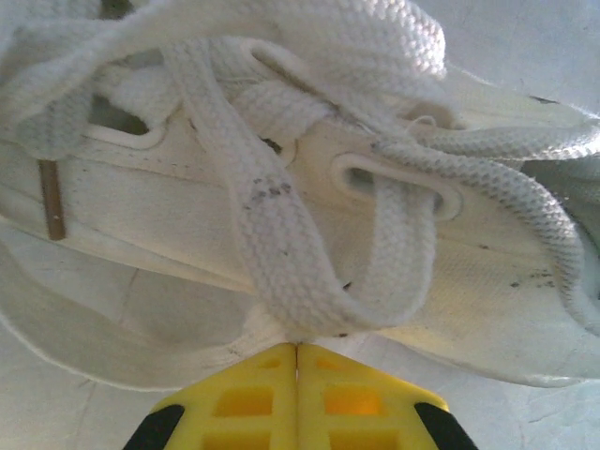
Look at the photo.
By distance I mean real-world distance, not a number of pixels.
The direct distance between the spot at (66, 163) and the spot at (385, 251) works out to 0.070 m.
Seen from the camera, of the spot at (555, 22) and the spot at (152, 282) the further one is the spot at (555, 22).
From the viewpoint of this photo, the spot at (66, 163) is 0.079 m away.
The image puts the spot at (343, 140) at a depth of 0.065 m.
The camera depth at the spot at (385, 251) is 0.064 m.
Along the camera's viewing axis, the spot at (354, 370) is 0.075 m out.
